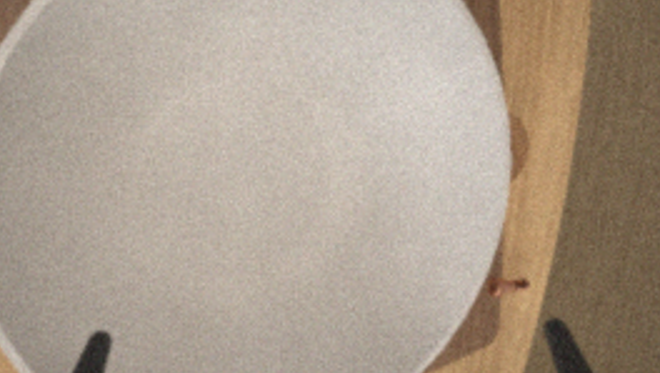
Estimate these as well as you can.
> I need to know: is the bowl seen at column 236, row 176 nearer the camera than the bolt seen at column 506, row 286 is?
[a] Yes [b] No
a
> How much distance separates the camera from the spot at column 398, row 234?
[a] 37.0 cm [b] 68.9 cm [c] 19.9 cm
c
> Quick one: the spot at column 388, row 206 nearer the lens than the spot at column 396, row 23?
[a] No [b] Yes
a
